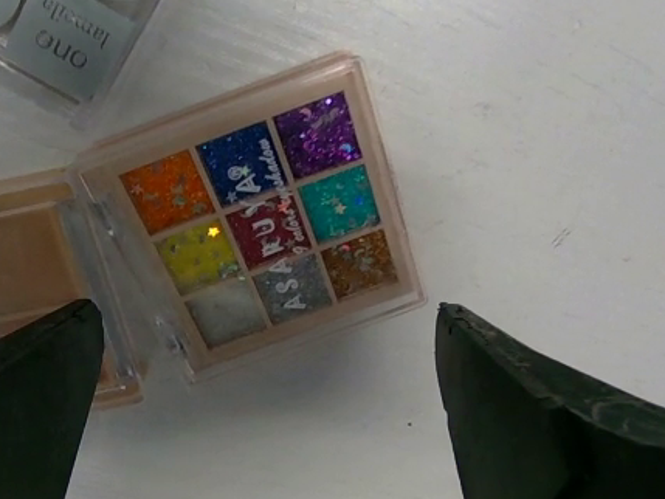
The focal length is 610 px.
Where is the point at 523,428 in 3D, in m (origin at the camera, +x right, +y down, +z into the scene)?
(0.029, 0.027, 0.094)

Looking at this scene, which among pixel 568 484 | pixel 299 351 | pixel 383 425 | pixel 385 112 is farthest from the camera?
pixel 383 425

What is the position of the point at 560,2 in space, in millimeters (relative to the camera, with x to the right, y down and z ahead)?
(54, -59, 148)

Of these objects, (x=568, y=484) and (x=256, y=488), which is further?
(x=256, y=488)

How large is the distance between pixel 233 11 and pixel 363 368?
11.0 cm

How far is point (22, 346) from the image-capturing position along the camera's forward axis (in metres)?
0.11

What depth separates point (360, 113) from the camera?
0.15m

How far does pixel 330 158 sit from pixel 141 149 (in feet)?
0.15

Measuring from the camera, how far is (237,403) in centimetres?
18.5

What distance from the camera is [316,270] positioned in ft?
0.54

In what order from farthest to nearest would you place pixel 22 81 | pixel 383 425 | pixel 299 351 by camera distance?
pixel 383 425 → pixel 299 351 → pixel 22 81

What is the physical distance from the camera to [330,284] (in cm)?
16.8

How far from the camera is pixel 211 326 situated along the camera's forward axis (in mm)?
167

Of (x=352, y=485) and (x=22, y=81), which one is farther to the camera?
(x=352, y=485)

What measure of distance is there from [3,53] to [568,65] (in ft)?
0.43

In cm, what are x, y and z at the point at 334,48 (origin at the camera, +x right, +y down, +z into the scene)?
(0.0, -4.6, 14.1)

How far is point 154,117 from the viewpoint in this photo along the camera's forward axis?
0.14 m

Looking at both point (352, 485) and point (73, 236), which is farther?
point (352, 485)

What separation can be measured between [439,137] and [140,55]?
76 millimetres

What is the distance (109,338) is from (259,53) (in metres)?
0.09

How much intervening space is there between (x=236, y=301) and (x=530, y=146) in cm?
8.9

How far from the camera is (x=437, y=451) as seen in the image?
21.3cm

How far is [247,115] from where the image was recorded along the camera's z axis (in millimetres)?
142
